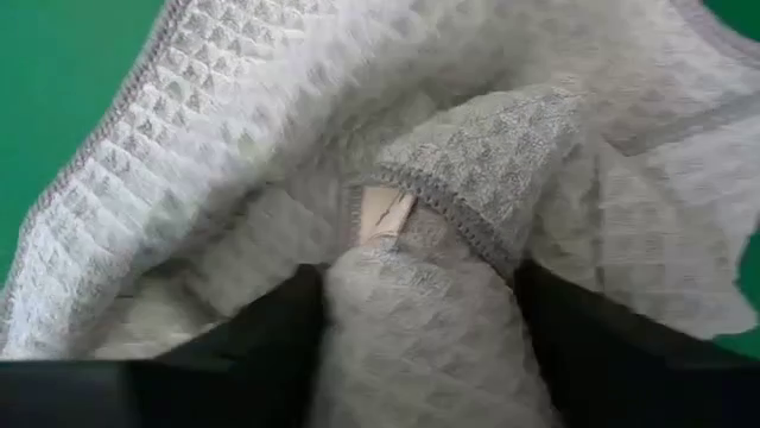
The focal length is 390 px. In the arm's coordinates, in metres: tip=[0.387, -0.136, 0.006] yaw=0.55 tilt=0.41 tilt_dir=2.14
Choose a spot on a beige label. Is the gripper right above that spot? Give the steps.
Beige label: at (382, 214)
Going straight down, the gripper lands at: (419, 285)
Error right in the picture ~ -0.010 m
Error up in the picture ~ 0.019 m
Picture right, in the arm's axes = (cos(yaw), sin(yaw)) = (cos(0.55), sin(0.55)) = (0.853, 0.523)
Picture up, in the arm's axes = (-sin(yaw), cos(yaw)) = (-0.523, 0.853)
Move = error right * picture right + error up * picture up = -0.010 * (0.853, 0.523) + 0.019 * (-0.523, 0.853) = (-0.018, 0.011) m
New position = tip + move = (0.387, -0.136) + (-0.018, 0.011) = (0.369, -0.125) m
Length of the move = sqrt((-0.018)**2 + 0.011**2) = 0.021 m
Lined up (within 0.02 m)? 0.021 >= 0.02, so no
